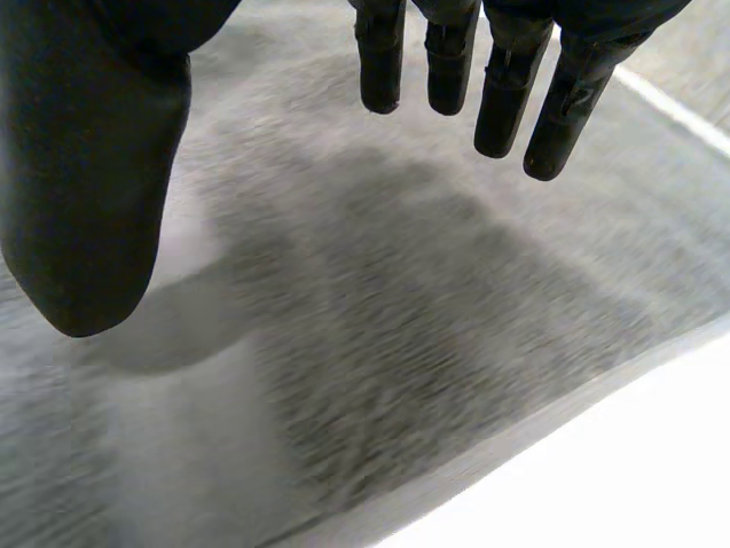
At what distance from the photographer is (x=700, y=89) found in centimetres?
61.9

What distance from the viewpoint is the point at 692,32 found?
0.615 metres

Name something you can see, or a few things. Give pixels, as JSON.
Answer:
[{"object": "towel", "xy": [376, 331]}]

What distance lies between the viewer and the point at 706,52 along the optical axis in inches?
23.93

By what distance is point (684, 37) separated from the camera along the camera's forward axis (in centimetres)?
62.3

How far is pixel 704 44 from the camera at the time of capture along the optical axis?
0.609 m
